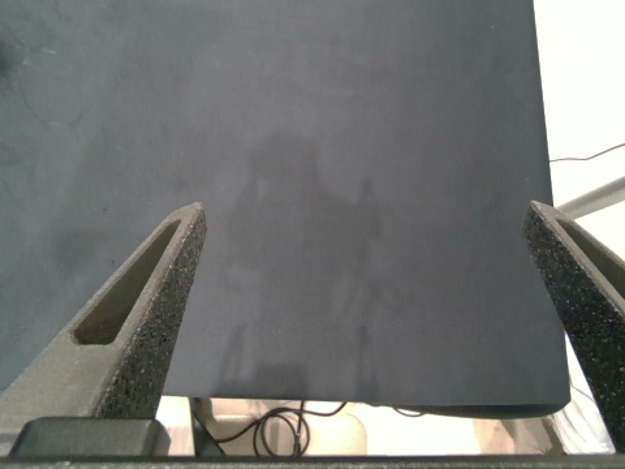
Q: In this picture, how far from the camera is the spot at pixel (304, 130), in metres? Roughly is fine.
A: Its depth is about 0.39 metres.
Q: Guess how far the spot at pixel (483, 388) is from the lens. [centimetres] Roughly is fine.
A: 35 centimetres or so.
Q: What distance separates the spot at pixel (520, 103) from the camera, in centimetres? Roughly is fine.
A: That's 42 centimetres.
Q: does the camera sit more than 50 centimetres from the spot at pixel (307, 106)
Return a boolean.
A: False
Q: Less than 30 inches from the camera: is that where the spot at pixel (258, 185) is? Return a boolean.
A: True
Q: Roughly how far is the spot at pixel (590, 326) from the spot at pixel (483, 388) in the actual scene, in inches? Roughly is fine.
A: Looks like 12 inches.
